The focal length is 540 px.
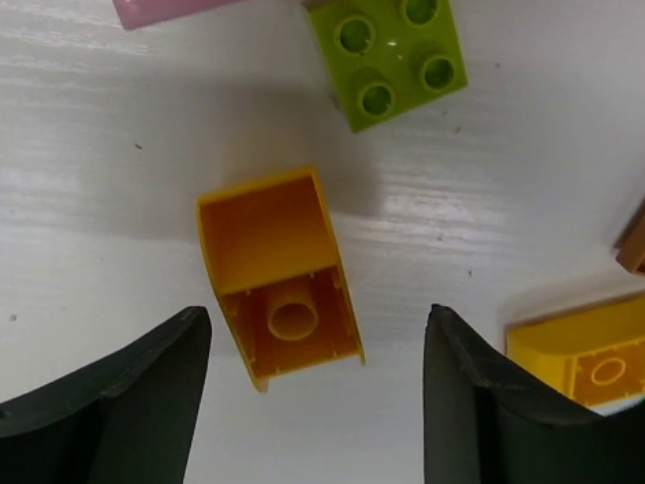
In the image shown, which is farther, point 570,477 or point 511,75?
point 511,75

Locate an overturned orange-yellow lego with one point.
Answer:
(279,279)

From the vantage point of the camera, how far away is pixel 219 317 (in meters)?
0.182

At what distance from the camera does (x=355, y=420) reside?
21.8 centimetres

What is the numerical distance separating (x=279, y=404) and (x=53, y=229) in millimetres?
104

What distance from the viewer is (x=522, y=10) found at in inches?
5.75

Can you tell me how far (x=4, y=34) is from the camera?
13.0 centimetres

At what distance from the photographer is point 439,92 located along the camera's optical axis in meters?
0.135

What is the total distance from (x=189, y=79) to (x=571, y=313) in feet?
0.532

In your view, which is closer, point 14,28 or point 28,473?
point 28,473

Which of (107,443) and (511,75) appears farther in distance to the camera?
(511,75)

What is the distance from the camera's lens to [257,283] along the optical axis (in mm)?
128

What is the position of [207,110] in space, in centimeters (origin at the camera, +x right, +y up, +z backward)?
(-3.1, 3.6, -14.7)

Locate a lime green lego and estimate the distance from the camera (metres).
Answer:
(388, 41), 0.128 metres

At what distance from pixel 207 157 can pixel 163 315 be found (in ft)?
0.190

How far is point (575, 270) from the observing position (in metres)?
0.196

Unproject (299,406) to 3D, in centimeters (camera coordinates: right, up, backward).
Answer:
(-0.9, -6.5, -20.9)

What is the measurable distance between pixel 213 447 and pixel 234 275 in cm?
11.5

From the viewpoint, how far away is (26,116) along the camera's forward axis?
0.460 ft
